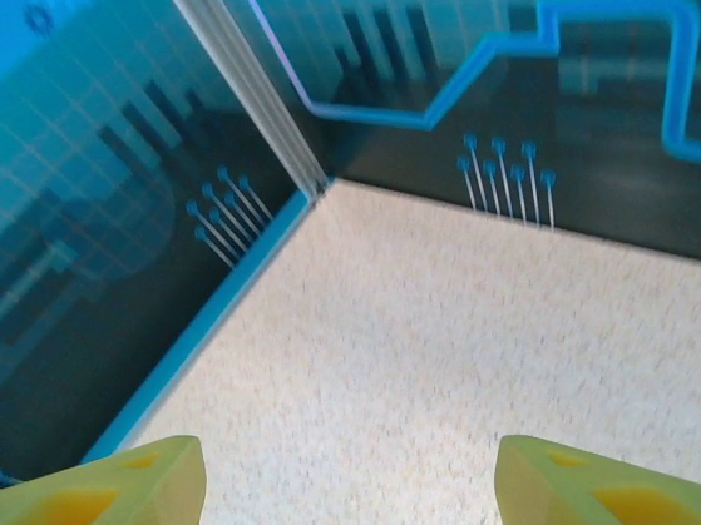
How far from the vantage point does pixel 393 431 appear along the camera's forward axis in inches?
21.61

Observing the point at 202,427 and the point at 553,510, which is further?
the point at 202,427

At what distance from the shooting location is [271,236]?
0.861m

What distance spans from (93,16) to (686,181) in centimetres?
67.0

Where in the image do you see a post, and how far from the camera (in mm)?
[252, 97], 756 mm

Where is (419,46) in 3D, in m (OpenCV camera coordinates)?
(0.074, -0.231, 0.532)

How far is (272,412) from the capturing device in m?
0.625

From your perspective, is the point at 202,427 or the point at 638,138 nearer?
the point at 638,138

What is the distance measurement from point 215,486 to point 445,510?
29.1 cm

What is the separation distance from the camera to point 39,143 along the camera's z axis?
1.884 feet

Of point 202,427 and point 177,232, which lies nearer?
point 202,427

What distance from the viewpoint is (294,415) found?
2.003 ft

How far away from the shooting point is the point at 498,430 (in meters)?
0.505

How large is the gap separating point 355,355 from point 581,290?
11.03 inches

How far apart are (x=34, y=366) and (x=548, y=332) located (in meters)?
0.648

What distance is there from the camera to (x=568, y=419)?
19.16 inches

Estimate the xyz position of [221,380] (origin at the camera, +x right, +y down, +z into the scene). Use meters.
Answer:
(-0.184, 0.168, 0.690)

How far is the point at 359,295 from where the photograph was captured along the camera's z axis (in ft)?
2.249
